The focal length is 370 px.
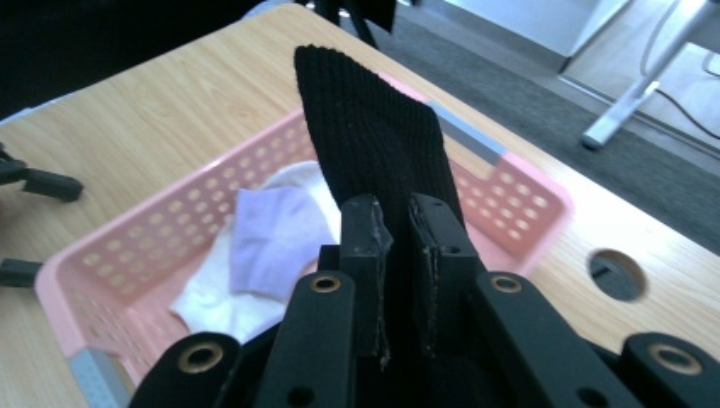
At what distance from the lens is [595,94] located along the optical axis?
139.5 cm

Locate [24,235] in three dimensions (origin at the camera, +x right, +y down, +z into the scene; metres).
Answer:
(-0.297, 0.028, 0.325)

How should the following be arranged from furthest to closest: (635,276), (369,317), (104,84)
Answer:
(104,84), (635,276), (369,317)

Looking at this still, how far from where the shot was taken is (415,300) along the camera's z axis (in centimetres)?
9.1

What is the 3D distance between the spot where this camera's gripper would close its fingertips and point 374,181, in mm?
15

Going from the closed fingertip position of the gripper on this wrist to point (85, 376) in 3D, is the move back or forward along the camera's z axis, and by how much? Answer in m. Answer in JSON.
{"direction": "forward", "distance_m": 0.075}

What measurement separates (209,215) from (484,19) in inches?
63.83

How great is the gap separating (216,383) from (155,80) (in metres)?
0.484

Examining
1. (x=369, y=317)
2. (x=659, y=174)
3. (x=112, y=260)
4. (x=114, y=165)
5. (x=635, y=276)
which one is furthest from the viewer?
(x=659, y=174)

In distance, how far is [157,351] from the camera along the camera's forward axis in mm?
271

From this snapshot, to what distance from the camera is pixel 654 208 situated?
3.673 feet

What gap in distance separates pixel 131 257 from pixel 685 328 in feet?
1.402

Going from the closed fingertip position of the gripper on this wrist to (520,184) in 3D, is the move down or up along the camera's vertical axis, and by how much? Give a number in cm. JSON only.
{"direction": "up", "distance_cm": 2.1}

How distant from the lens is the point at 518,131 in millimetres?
1297

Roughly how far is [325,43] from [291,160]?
0.245m

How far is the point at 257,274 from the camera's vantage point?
0.955 ft

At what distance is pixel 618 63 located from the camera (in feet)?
4.903

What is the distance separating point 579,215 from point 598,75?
4.646ft

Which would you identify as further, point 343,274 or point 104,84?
point 104,84

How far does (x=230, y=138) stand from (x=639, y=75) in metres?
1.692

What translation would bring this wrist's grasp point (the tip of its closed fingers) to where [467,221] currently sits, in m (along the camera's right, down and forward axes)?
(0.092, 0.010, 0.231)

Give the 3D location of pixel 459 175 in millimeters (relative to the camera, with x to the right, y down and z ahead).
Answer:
(87, -24, 322)

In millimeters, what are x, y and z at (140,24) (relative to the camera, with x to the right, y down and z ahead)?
(-490, -399, 818)

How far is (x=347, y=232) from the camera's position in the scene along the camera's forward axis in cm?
8.8

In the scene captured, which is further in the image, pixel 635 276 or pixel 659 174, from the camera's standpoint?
pixel 659 174

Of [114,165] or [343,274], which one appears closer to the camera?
[343,274]

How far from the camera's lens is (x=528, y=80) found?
144.5 cm
